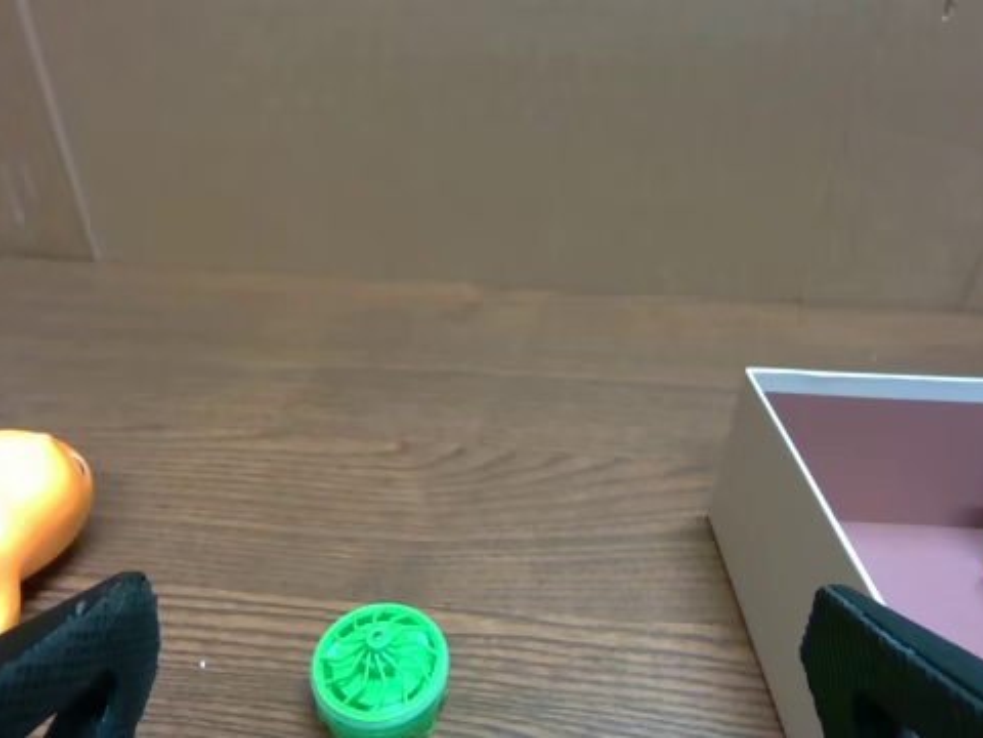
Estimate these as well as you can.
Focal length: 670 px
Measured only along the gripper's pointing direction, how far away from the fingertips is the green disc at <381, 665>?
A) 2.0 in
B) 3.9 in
B) 3.9 in
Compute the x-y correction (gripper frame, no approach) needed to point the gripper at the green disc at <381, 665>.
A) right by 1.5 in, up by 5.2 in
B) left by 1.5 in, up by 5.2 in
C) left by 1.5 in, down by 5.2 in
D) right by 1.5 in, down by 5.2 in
C) left by 1.5 in, down by 5.2 in
